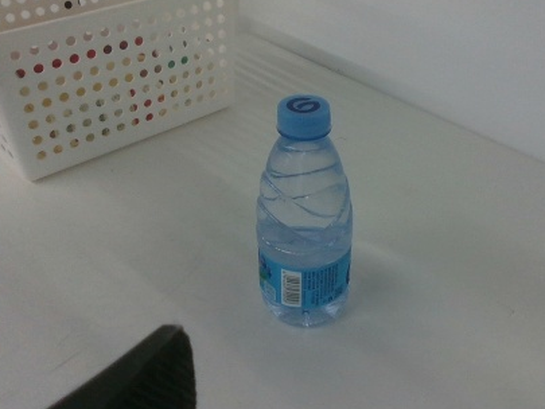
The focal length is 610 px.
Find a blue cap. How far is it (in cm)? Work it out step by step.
Position in the image: (302, 109)
Opposite edges: (277, 117), (330, 117)
Apparent span = 330 - 277 = 53 px
Actual span ≈ 3.0 cm
Distance = focal length * actual span / apparent span = 610 * 3.0 / 53 = 34.5 cm
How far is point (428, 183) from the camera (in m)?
0.588
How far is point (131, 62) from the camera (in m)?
0.556
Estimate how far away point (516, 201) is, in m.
0.573
